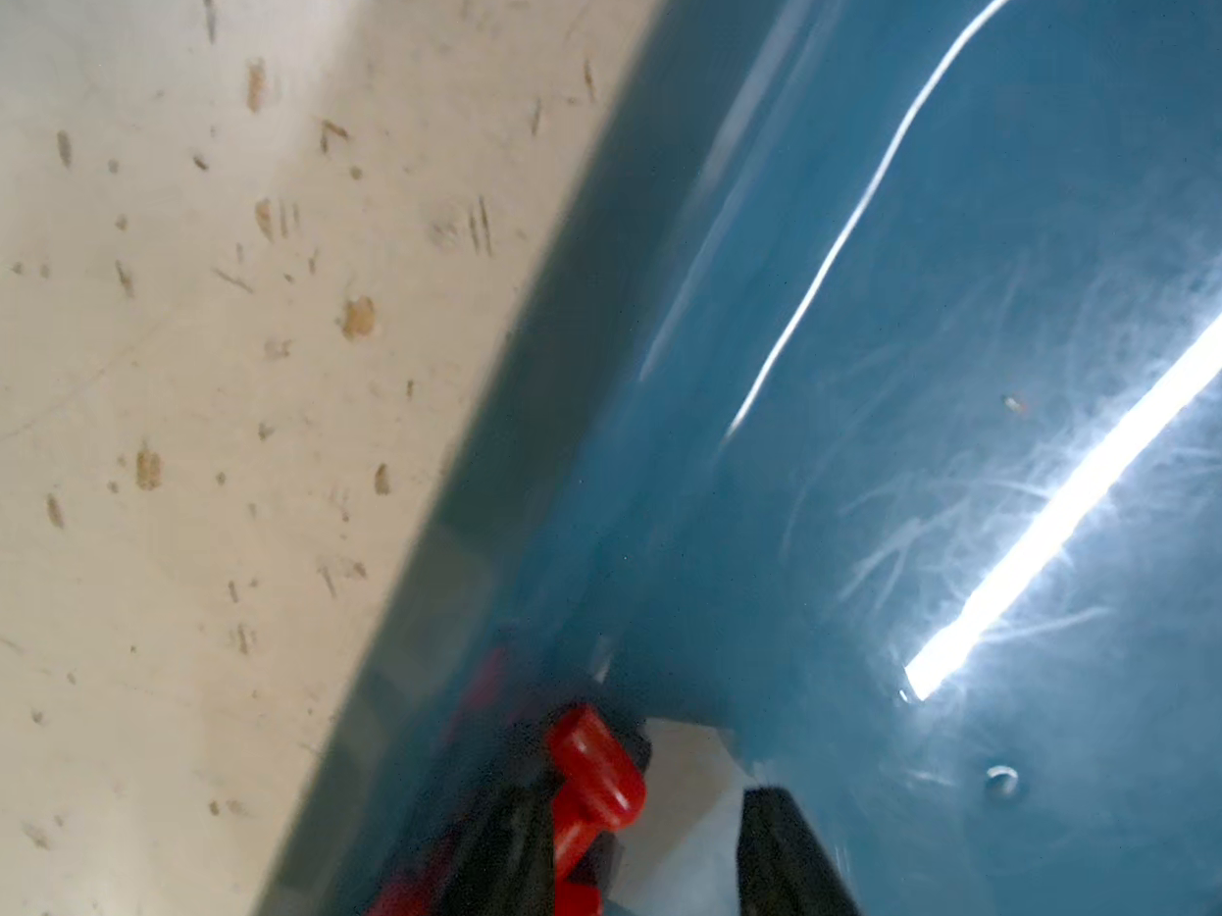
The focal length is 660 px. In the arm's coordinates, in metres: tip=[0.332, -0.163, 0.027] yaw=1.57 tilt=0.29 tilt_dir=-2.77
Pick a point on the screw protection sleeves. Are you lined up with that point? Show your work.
Screw protection sleeves: pixel (596, 775)
Spot straight below the gripper: (651, 777)
Gap right in the image ≈ -0.008 m
Gap up in the image ≈ 0.002 m
Image right, in the arm's axes = (cos(yaw), sin(yaw)) = (cos(1.57), sin(1.57)) = (0.001, 1.000)
Image up, in the arm's axes = (-sin(yaw), cos(yaw)) = (-1.000, 0.001)
Move = gap right × image right + gap up × image up = -0.008 × (0.001, 1.000) + 0.002 × (-1.000, 0.001) = (-0.002, -0.008) m
New position = tip + move = (0.332, -0.163) + (-0.002, -0.008) = (0.330, -0.171) m
Length of the move = √((-0.002)² + (-0.008)²) = 0.008 m
Lined up (within 0.02 m)? 0.008 < 0.02, so yes
